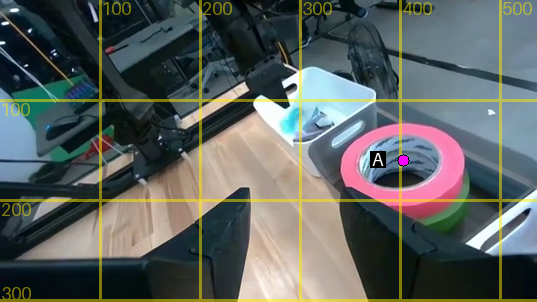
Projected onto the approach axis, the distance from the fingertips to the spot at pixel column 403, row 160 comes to 0.209 m.
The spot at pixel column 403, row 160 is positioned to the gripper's right.
